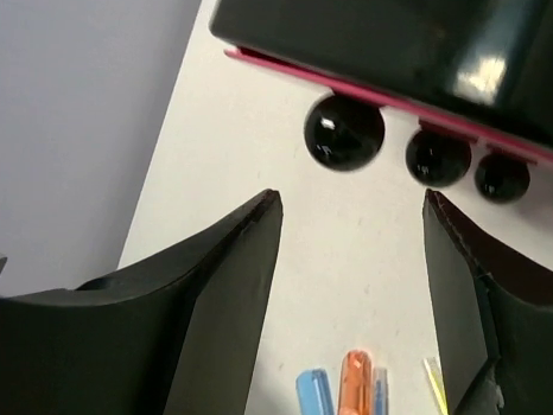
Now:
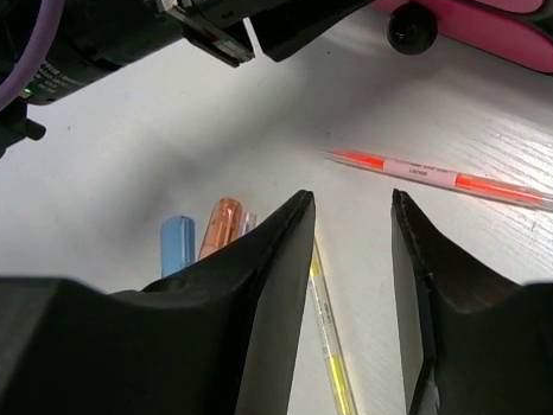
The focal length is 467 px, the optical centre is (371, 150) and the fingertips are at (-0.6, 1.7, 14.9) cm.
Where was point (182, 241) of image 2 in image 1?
[318, 398]
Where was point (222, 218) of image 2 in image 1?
[353, 375]
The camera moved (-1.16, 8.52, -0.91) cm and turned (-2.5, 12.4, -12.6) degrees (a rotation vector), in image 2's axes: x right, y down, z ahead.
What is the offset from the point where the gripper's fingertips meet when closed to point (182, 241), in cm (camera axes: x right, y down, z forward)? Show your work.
Same point in image 1: (318, 398)
Lens distortion: small
With the camera's turn undone = (318, 398) rotated by (2.5, -12.4, 12.6) degrees = (160, 358)
Parallax in y = 358 − 241 = 117 px
Pixels from centre = 358 − 150 = 208 px
Depth = (focal length × move down − pixels from centre × move ahead) ÷ parallax = (467 × 8.52 − 208 × (-0.91)) ÷ 117 = (3978.84 − (-189.28)) ÷ 117 = 4168.12 ÷ 117 = 35.6 cm
Right of the camera ≈ -14.6 cm
Down from the camera ≈ 7.0 cm
Offset = (right, down, depth) − fingertips = (-14.6, 7.0, 35.6) − (-0.6, 1.7, 14.9) = (-14.0, 5.3, 20.7) cm
Between the fingers? no
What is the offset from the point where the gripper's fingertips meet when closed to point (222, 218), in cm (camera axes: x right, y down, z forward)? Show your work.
Same point in image 1: (353, 375)
Lens distortion: small
With the camera's turn undone = (353, 375) rotated by (2.5, -12.4, 12.6) degrees = (203, 339)
Parallax in y = 339 − 218 = 121 px
Pixels from centre = 339 − 150 = 189 px
Depth = (focal length × move down − pixels from centre × move ahead) ÷ parallax = (467 × 8.52 − 189 × (-0.91)) ÷ 121 = (3978.84 − (-171.99)) ÷ 121 = 4150.83 ÷ 121 = 34.3 cm
Right of the camera = (x − centre x) × depth ÷ focal length = (222 − 371) × 34.3 ÷ 467 = -10.9 cm
Down from the camera = (y − centre y) × depth ÷ focal length = (218 − 150) × 34.3 ÷ 467 = 5.0 cm
Offset = (right, down, depth) − fingertips = (-10.9, 5.0, 34.3) − (-0.6, 1.7, 14.9) = (-10.3, 3.3, 19.4) cm
Between the fingers? no
